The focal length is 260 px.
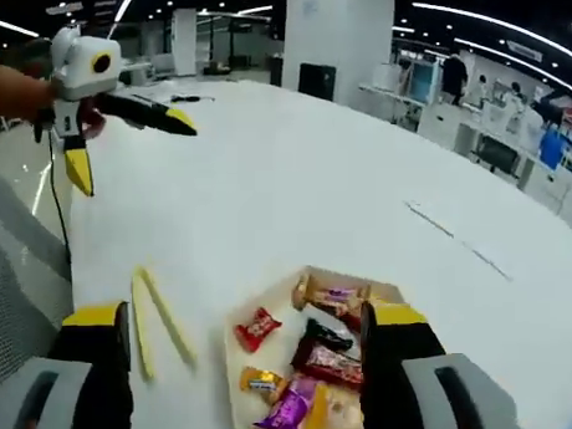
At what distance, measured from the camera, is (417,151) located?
2.673ft

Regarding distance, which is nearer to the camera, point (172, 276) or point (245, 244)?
point (172, 276)

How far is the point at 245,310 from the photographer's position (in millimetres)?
246

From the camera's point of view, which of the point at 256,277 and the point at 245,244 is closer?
the point at 256,277

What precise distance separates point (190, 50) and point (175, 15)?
3.193 ft

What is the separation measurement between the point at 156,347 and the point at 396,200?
49.0 centimetres

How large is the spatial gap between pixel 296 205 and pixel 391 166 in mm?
358

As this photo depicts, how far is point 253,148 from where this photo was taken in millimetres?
650

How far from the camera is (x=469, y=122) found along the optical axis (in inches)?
71.24

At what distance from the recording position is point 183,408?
6.71 inches

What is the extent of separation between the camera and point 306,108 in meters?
1.106

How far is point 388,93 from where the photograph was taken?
87.52 inches

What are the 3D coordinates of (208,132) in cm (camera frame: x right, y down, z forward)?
(-22.9, -24.4, 73.0)

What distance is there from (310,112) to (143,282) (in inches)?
38.61

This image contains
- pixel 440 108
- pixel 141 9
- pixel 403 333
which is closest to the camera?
pixel 403 333

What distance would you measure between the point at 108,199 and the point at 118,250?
14.7 cm

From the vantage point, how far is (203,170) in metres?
0.523

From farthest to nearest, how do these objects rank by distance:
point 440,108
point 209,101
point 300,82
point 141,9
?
1. point 141,9
2. point 300,82
3. point 440,108
4. point 209,101

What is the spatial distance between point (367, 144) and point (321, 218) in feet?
1.516

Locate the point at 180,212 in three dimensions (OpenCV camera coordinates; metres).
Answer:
(-0.169, -0.002, 0.401)

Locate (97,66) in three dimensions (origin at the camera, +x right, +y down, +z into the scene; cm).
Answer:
(-19.5, -15.5, 19.1)

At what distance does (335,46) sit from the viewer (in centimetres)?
241.1

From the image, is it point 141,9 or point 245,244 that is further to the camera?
point 141,9
